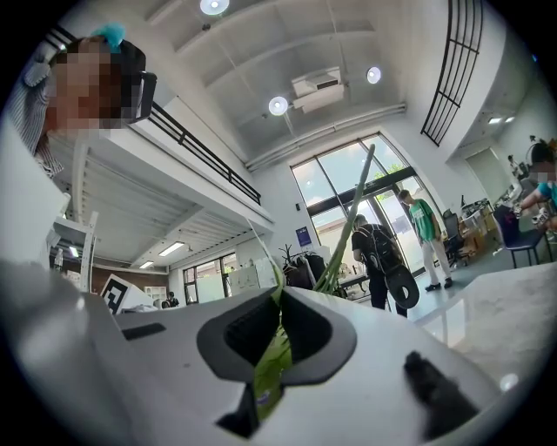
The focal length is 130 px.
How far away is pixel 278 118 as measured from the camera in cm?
412.2

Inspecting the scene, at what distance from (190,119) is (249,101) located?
6.641 ft

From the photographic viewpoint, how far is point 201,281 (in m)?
4.703

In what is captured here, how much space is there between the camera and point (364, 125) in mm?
3704

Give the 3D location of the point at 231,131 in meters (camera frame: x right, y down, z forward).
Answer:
(-1.676, -3.150, 3.871)

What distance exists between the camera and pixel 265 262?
3.140 meters

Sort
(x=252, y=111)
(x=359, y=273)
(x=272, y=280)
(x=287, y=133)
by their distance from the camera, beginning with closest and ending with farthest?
(x=359, y=273) < (x=272, y=280) < (x=252, y=111) < (x=287, y=133)

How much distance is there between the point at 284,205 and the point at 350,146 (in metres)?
3.395

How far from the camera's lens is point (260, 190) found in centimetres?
447.5

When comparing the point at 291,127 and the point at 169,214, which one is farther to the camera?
the point at 291,127

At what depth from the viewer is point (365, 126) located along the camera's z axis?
12.016 feet

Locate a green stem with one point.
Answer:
[271,365]

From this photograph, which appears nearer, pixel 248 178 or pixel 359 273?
pixel 359 273

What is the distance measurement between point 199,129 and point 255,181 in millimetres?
2483

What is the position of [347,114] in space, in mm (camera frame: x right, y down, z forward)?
(2512, -4023, 3785)

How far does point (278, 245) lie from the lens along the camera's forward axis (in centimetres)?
366.3

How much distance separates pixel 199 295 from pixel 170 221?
3.820 m

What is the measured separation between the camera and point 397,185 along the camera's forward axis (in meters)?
3.129
